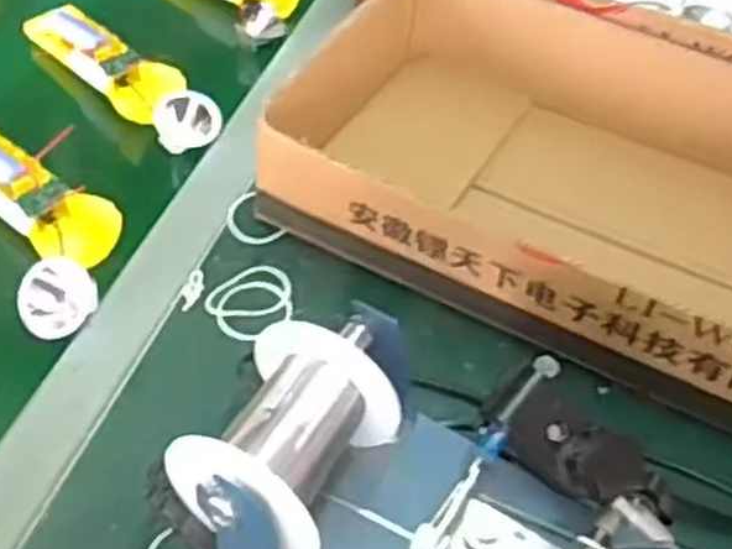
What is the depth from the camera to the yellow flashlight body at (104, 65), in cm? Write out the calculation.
Edges: (27, 19), (152, 122)
True size parallel to the image plane ≈ 12.1 cm
Size in the image = sqrt((152 - 27)^2 + (122 - 19)^2) = 162 px
Focal length ≈ 950 px
Distance = focal length * true size / size in the image = 950 * 12.1 / 162 = 71.0 cm
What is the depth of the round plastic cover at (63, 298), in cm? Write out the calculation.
Edges: (57, 256), (57, 340)
True size parallel to the image plane ≈ 4.8 cm
Size in the image = 340 - 256 = 84 px
Distance = focal length * true size / size in the image = 950 * 4.8 / 84 = 54.3 cm
